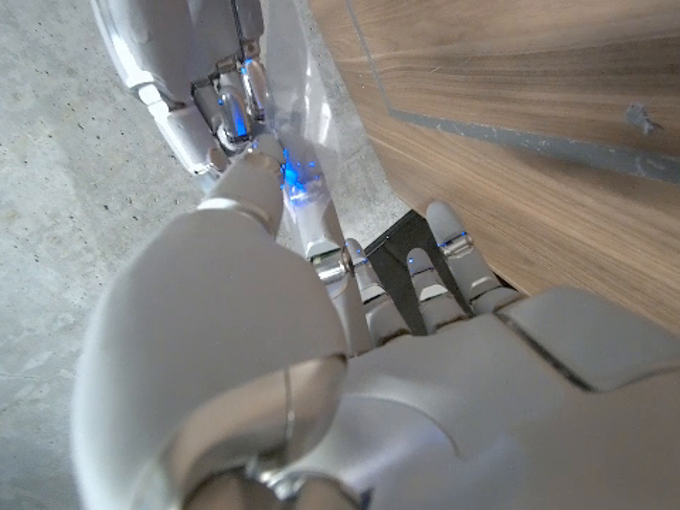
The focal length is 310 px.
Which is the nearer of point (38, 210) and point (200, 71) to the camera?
point (200, 71)

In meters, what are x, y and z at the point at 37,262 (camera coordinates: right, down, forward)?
(-0.665, 0.017, 0.720)

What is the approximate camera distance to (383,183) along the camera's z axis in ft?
2.800

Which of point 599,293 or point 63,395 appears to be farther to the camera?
point 63,395

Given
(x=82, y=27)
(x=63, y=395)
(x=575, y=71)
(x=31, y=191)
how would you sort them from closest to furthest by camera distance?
(x=575, y=71)
(x=82, y=27)
(x=31, y=191)
(x=63, y=395)

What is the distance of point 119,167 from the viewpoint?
0.691 meters

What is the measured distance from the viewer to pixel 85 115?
0.643m

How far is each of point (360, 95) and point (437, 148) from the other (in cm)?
27.9

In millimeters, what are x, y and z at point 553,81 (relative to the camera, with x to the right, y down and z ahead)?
(157, -117, 230)

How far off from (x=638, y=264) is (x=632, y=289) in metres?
0.033

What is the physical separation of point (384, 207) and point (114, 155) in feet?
2.074

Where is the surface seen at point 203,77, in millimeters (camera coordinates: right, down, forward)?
(-94, -113, 226)

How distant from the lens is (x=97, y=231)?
2.383 feet

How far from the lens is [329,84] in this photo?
73.1 cm

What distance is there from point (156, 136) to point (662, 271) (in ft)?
2.670

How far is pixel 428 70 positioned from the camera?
376mm

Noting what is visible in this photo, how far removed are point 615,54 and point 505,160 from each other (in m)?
0.153

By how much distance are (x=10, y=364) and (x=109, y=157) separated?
0.548 metres

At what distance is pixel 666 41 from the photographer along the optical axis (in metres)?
0.158

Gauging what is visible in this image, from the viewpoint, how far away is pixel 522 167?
0.315m

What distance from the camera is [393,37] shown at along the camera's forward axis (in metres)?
0.414

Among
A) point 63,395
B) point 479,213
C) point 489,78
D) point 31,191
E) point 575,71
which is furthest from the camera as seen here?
point 63,395

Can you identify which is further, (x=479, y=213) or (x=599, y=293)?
(x=479, y=213)
